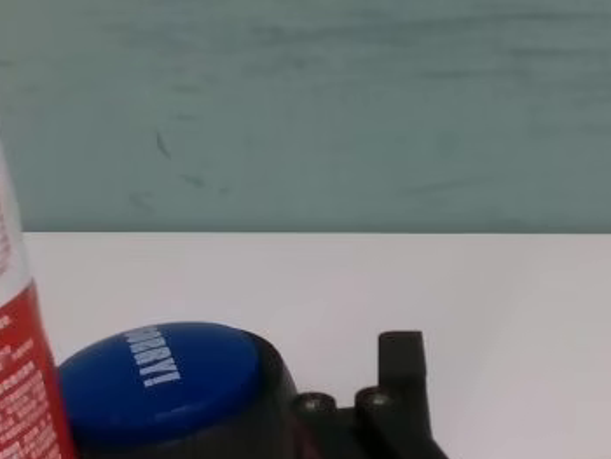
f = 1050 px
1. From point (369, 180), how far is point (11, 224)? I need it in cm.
28.6 centimeters
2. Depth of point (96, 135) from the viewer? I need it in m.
0.557 meters
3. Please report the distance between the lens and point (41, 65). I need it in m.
0.552 meters
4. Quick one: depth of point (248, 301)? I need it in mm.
465 millimeters
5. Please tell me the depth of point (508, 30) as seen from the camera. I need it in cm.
46.7 centimeters
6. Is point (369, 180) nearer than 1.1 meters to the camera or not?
yes
